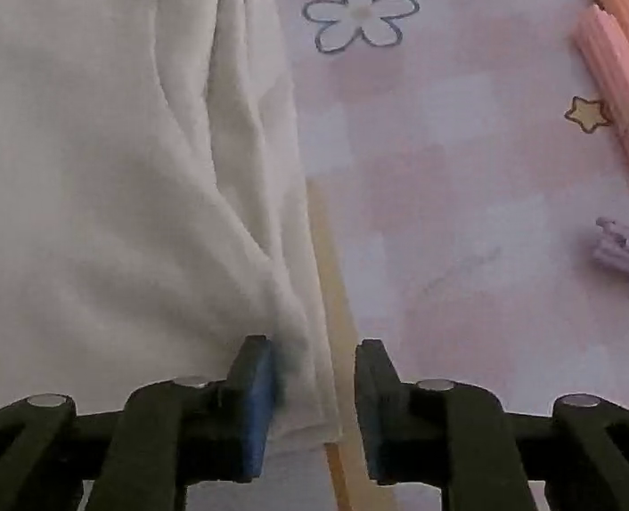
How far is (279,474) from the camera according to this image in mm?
169

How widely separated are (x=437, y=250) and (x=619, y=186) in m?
0.064

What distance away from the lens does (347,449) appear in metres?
0.170

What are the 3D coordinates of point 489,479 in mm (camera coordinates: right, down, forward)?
(19, 25, 69)

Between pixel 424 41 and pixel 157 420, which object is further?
pixel 424 41

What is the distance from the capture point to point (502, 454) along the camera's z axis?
75 mm

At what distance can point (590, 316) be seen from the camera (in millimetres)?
178

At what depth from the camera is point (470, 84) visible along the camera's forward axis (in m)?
0.221

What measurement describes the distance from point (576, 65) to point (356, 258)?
0.358ft

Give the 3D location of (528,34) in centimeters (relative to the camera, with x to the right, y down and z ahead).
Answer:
(8.0, -8.1, 22.8)

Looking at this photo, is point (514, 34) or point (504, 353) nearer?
point (504, 353)

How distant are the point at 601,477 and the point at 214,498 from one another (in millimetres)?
123

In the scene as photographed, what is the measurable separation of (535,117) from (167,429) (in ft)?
0.568

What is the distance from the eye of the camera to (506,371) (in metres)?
0.174

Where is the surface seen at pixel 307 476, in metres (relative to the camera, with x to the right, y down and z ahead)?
(-0.002, 0.058, 0.168)

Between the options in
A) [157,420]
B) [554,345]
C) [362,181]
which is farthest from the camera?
[362,181]

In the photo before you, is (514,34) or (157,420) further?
(514,34)

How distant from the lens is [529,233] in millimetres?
192

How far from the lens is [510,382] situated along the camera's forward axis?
0.173m

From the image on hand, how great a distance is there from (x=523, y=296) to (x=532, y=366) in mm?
21

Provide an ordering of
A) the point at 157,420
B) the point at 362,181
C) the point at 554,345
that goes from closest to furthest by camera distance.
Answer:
the point at 157,420
the point at 554,345
the point at 362,181

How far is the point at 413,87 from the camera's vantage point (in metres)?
0.223

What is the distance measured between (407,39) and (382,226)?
0.079 m
